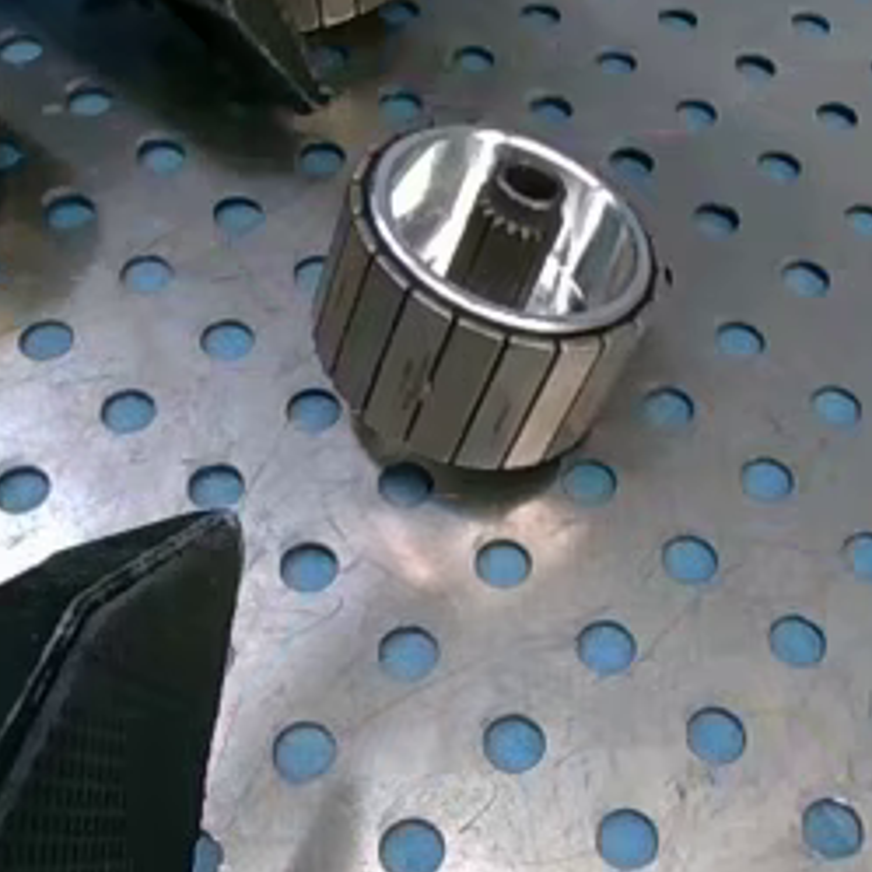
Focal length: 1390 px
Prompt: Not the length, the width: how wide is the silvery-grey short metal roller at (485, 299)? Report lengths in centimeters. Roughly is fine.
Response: 3

